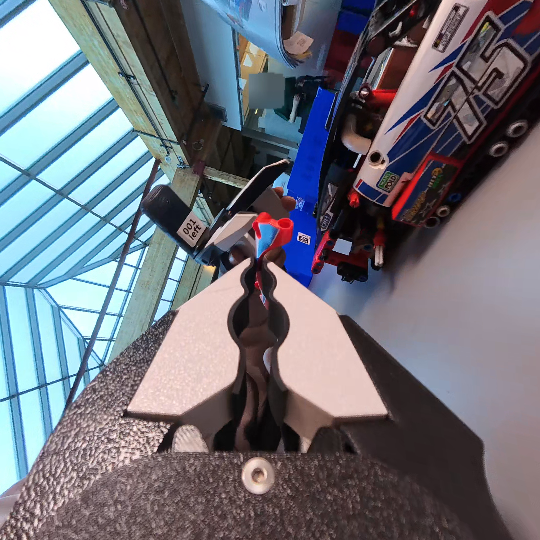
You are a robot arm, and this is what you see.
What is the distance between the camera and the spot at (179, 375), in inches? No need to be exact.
3 in
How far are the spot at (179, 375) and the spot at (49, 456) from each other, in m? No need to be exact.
0.03 m
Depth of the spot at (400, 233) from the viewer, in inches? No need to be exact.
8 in
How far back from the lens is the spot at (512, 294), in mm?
92 mm
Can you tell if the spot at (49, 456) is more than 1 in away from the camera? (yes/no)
Yes
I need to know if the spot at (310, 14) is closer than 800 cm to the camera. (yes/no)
Yes
